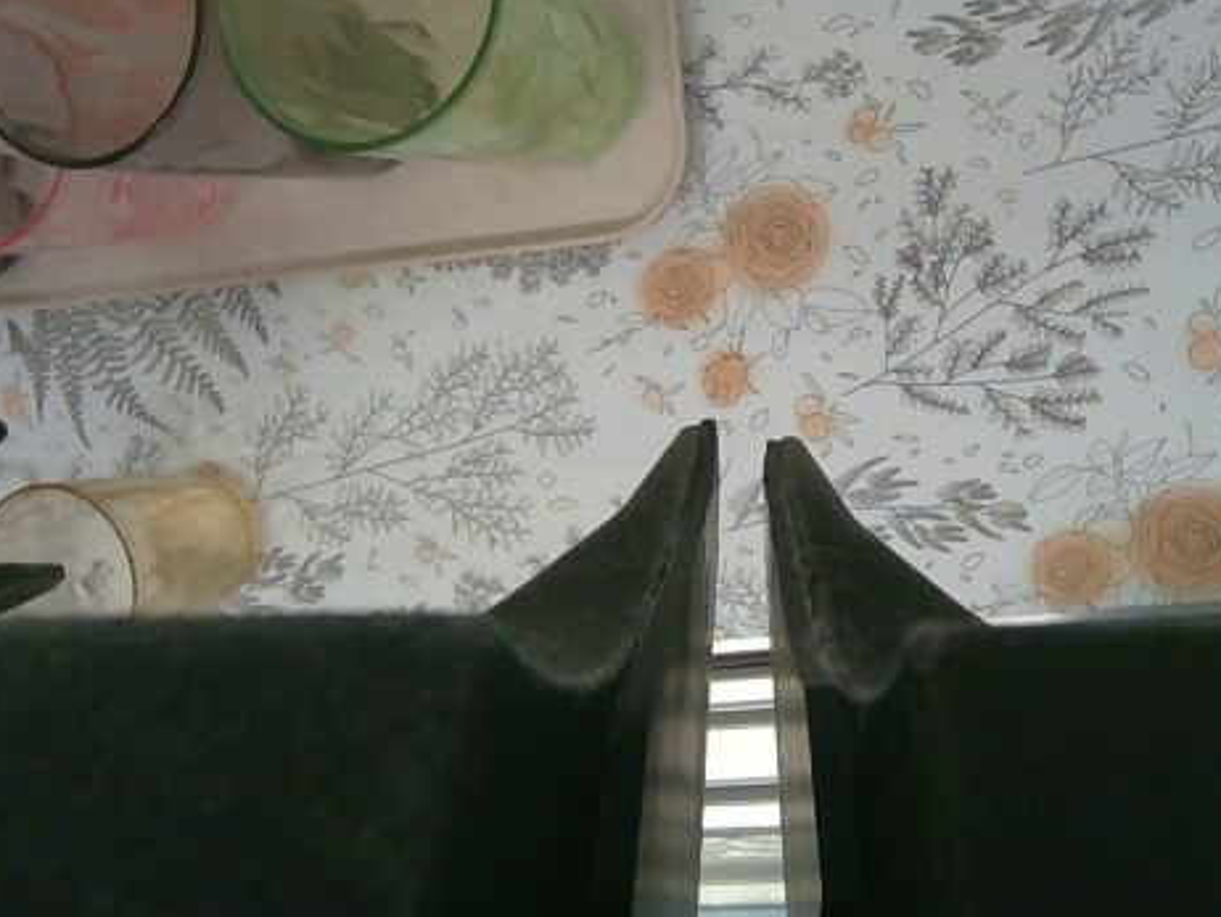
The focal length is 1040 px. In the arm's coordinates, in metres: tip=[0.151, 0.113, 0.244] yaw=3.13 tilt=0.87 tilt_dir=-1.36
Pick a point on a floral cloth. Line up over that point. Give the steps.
Floral cloth: at (1132, 204)
Spot straight below the gripper: (741, 459)
Error right in the image ≈ 0.075 m
Error up in the image ≈ 0.056 m
Image right, in the arm's axes = (cos(yaw), sin(yaw)) = (cos(3.13), sin(3.13)) = (-1.000, 0.012)
Image up, in the arm's axes = (-sin(yaw), cos(yaw)) = (-0.012, -1.000)
Move = error right × image right + error up × image up = 0.075 × (-1.000, 0.012) + 0.056 × (-0.012, -1.000) = (-0.076, -0.055) m
Target = tip + move = (0.151, 0.113) + (-0.076, -0.055) = (0.075, 0.058) m
Length of the move = √((-0.076)² + (-0.055)²) = 0.094 m
Lined up before moving (within 0.02 m)? 0.094 ≥ 0.02, so no
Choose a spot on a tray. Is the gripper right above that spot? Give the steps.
Tray: at (440, 210)
Spot straight below the gripper: (741, 459)
Error right in the image ≈ -0.187 m
Error up in the image ≈ 0.057 m
Image right, in the arm's axes = (cos(yaw), sin(yaw)) = (cos(3.13), sin(3.13)) = (-1.000, 0.012)
Image up, in the arm's axes = (-sin(yaw), cos(yaw)) = (-0.012, -1.000)
Move = error right × image right + error up × image up = -0.187 × (-1.000, 0.012) + 0.057 × (-0.012, -1.000) = (0.186, -0.059) m
Target = tip + move = (0.151, 0.113) + (0.186, -0.059) = (0.337, 0.054) m
Length of the move = √(0.186² + (-0.059)²) = 0.195 m
Lined up (within 0.02 m)? 0.195 ≥ 0.02, so no
